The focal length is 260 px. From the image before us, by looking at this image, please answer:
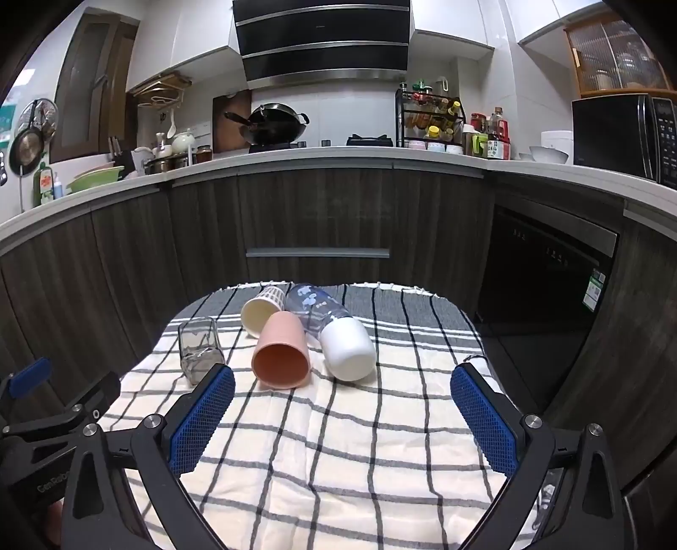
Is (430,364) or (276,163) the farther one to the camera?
(276,163)

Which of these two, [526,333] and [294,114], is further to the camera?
[294,114]

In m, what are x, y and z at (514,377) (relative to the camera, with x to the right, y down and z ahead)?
(0.561, 0.284, 0.687)

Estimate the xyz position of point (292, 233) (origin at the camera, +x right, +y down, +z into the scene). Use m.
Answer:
(-0.195, -0.224, 0.988)

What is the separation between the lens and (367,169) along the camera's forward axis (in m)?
0.857

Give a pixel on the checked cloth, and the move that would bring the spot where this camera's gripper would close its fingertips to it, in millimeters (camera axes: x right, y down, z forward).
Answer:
(338,444), offset (-6, 127, 116)

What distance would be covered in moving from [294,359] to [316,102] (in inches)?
56.77

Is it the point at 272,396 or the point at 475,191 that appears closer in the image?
the point at 272,396

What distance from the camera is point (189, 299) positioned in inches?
45.82

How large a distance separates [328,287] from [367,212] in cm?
46.5

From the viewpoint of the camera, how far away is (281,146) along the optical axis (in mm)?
1030

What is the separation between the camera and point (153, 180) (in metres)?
0.799

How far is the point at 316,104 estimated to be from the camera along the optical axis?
119.9 centimetres

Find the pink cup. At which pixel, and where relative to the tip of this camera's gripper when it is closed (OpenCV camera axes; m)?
[282,353], offset (-0.084, 0.048, 0.213)

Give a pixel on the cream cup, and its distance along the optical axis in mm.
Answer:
[262,311], 402 mm

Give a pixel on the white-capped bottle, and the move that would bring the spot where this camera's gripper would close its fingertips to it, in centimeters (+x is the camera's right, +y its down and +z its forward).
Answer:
[338, 338], offset (-0.6, 2.4, 19.7)

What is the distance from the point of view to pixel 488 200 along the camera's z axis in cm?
85.7

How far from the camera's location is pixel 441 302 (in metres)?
0.516

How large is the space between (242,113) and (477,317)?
167.0 cm

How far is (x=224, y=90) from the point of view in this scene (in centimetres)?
112.5

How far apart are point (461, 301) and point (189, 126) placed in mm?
1874
